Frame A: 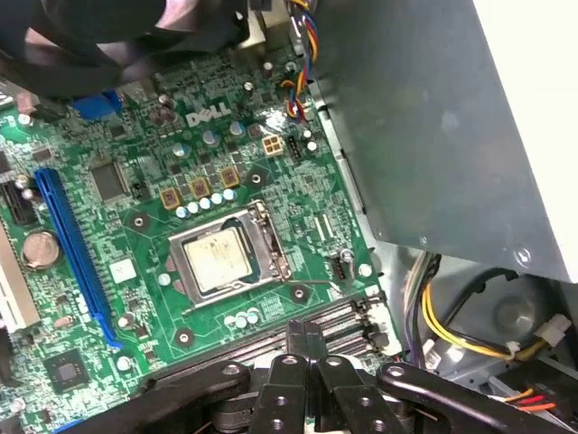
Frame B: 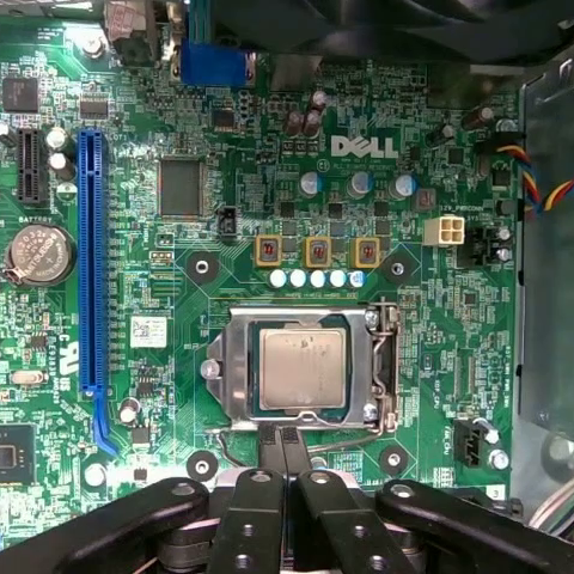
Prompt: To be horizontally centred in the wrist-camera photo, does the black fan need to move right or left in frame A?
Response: Right

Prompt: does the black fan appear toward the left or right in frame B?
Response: Right

